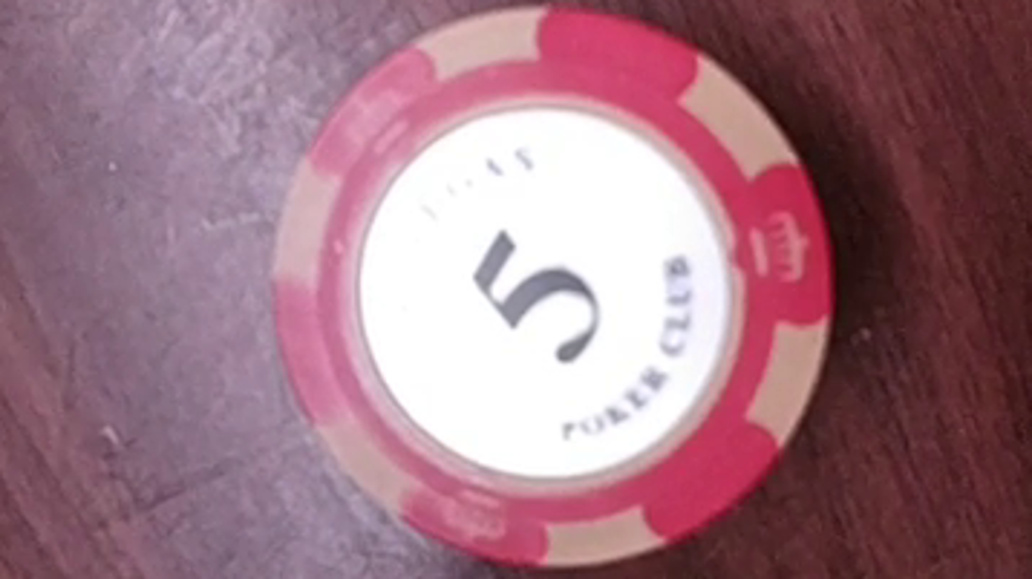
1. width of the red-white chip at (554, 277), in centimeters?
About 3.9 centimeters.
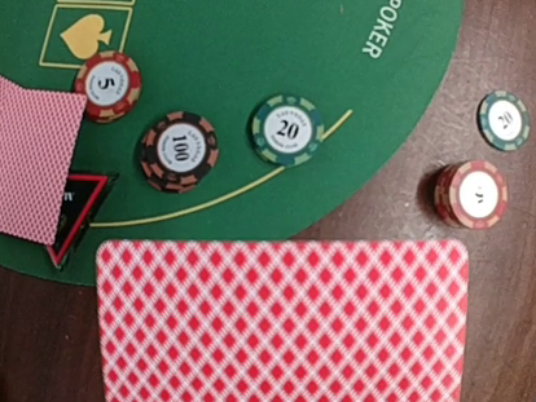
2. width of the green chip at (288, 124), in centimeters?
About 4.1 centimeters.
